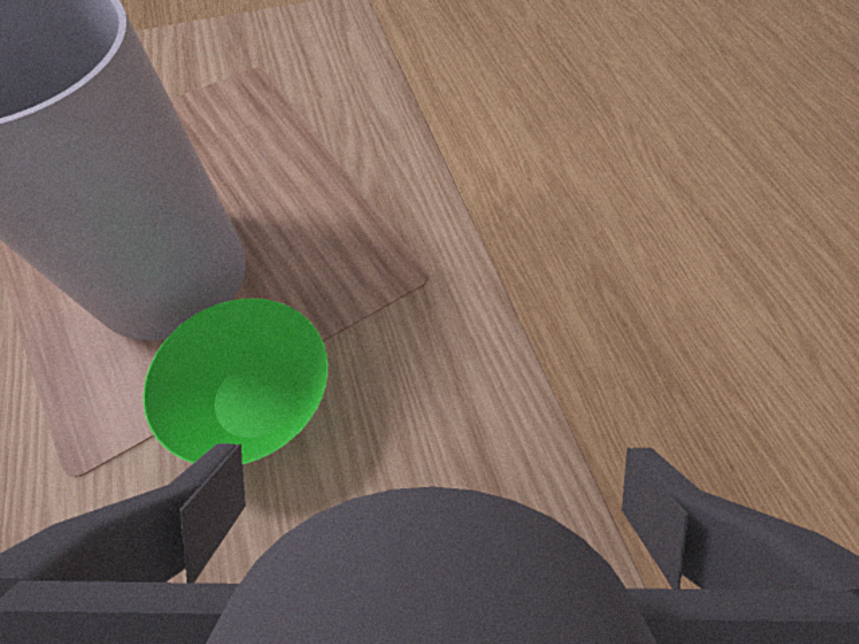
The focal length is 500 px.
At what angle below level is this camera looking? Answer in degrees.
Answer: 61
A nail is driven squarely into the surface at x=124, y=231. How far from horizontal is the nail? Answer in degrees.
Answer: 0
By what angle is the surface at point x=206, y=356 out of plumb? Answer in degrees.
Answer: 37
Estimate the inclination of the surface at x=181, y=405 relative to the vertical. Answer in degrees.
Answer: 36
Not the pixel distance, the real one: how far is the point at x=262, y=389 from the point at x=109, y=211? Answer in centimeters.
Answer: 13.9
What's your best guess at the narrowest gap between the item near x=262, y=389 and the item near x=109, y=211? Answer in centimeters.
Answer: 2.2
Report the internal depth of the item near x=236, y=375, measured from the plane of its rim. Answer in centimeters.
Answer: 3.8
